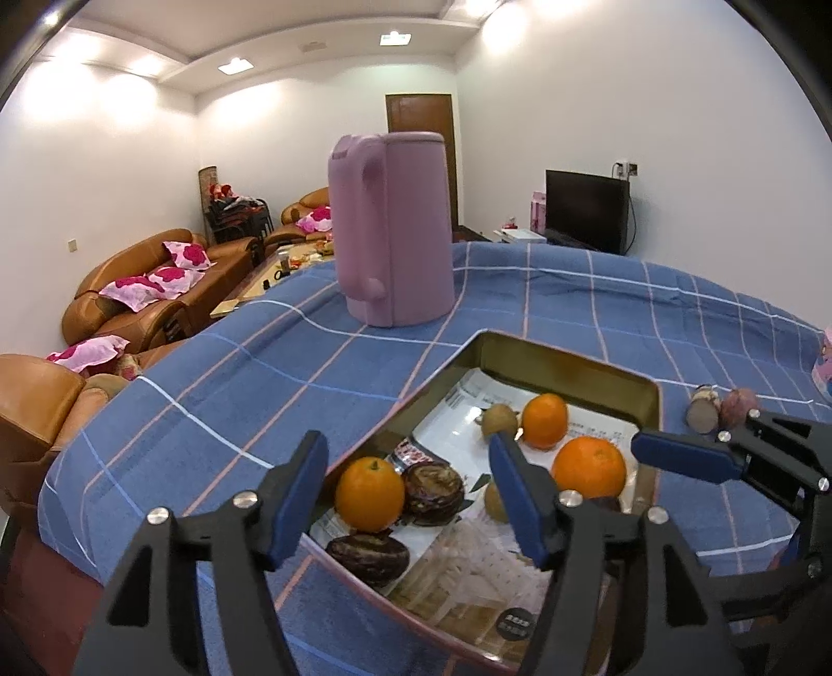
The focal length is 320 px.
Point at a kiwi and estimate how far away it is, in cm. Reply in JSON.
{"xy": [498, 418], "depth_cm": 19.4}
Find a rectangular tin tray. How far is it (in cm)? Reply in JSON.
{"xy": [587, 384], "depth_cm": 21.1}
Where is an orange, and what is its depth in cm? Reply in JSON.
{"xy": [371, 489], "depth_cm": 13.9}
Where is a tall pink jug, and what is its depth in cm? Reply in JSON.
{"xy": [388, 181], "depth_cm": 27.5}
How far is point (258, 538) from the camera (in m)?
0.06
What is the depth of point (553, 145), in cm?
179.4
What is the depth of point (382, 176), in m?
0.27
